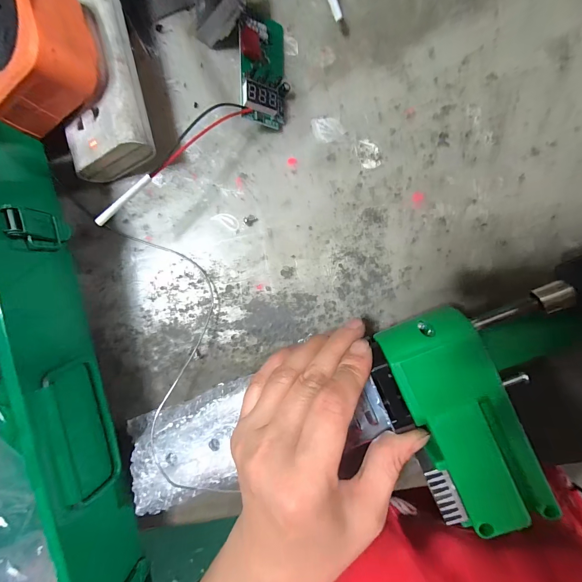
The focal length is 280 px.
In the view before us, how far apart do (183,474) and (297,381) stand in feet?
0.341

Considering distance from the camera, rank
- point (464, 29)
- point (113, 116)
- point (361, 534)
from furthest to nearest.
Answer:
point (464, 29) > point (113, 116) > point (361, 534)

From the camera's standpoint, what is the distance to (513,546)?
0.168 m

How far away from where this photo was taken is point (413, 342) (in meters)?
0.157

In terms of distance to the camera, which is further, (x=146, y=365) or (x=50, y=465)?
(x=146, y=365)

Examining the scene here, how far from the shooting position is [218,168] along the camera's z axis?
0.687ft

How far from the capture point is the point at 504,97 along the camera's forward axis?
197 mm

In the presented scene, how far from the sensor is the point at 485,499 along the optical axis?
15.0cm

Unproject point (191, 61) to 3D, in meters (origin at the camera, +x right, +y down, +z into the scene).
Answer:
(-0.074, -0.171, 0.209)

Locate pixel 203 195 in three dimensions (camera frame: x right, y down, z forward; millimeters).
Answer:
(-65, -72, 211)

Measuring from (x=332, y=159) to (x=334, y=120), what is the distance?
0.029m

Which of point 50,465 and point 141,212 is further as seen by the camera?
point 141,212

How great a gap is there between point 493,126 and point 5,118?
314 millimetres

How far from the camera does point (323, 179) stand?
0.673 feet

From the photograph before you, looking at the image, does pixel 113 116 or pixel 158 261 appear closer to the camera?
pixel 113 116

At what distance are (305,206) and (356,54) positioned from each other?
0.116 meters

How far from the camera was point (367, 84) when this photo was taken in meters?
0.203

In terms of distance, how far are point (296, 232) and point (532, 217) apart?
0.542ft

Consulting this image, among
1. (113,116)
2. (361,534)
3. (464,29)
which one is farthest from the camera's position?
(464,29)

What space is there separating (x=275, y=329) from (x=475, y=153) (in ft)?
0.622

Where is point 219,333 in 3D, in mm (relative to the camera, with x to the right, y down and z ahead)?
(-53, 31, 210)

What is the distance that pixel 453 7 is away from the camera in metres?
0.198

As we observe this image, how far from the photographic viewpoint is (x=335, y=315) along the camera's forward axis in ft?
0.671
